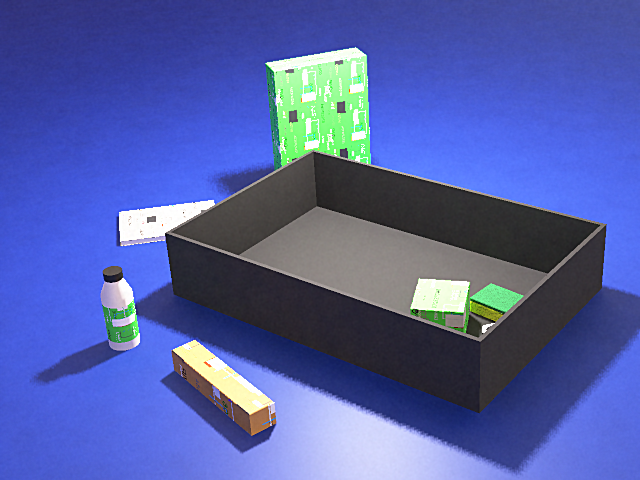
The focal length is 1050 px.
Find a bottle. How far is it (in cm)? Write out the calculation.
Pixel: (119, 310)
Edge pixels: (111, 266), (126, 349)
Apparent size = sqrt((126 - 111)**2 + (349 - 266)**2) = 84 px
True size ~ 13.7 cm
Distance = focal length * true size / apparent size = 1050 * 13.7 / 84 = 171.2 cm
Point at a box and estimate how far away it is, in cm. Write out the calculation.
Pixel: (224, 387)
Edge pixels: (211, 401), (235, 372)
Apparent size = sqrt((235 - 211)**2 + (401 - 372)**2) = 38 px
True size ~ 5.5 cm
Distance = focal length * true size / apparent size = 1050 * 5.5 / 38 = 152.0 cm
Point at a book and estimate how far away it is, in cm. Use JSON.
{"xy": [156, 221], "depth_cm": 203.0}
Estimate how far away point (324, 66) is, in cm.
195.5
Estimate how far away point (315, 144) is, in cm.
201.9
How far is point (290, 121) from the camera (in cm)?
198.0
